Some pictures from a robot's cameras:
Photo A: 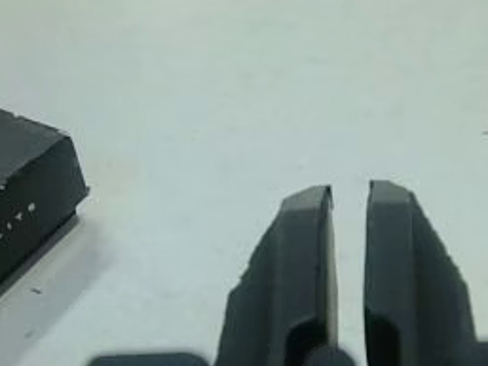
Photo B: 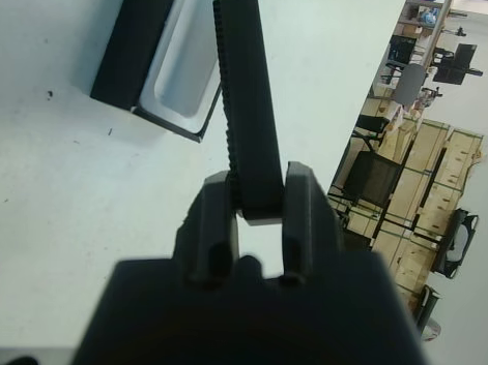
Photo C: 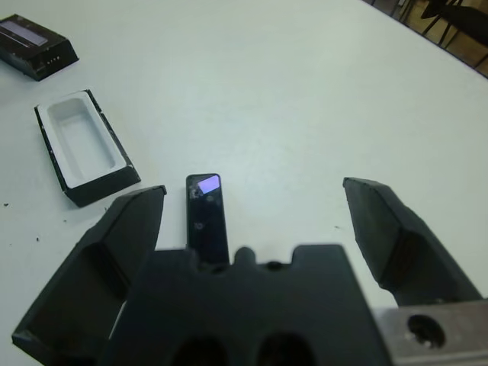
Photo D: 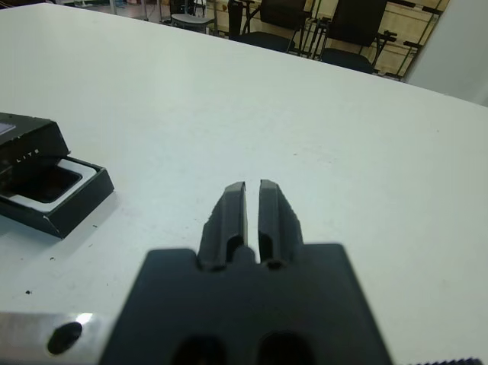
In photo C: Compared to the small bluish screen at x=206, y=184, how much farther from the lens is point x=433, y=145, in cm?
7.6 centimetres behind.
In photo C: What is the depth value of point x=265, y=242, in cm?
Roughly 17.7 centimetres.
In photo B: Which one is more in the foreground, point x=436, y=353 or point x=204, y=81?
Point x=204, y=81 is nearer the lens.
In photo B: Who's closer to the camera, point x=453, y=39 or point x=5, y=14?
Point x=5, y=14 is closer to the camera.
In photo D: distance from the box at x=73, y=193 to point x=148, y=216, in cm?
roughly 4.6 centimetres
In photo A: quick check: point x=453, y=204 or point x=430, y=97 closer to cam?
The closer one is point x=453, y=204.
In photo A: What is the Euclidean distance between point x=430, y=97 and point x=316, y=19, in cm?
Just about 8.5 centimetres.
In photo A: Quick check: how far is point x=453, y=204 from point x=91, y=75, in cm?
It's about 16.2 centimetres.
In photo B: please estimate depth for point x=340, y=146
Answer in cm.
Around 59.7 centimetres.
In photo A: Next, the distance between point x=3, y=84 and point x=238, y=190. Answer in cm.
Around 11.2 centimetres.
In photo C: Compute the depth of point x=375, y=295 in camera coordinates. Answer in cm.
Somewhere near 16.5 centimetres.
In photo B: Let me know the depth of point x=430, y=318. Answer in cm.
Its depth is about 285.0 centimetres.
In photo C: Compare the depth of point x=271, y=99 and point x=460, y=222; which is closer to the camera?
Point x=460, y=222 is closer to the camera.
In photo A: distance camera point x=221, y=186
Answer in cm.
That's 20.8 centimetres.
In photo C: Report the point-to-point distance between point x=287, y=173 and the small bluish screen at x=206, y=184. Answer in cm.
That's roughly 7.7 centimetres.
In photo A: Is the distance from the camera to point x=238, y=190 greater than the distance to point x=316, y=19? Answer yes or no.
no
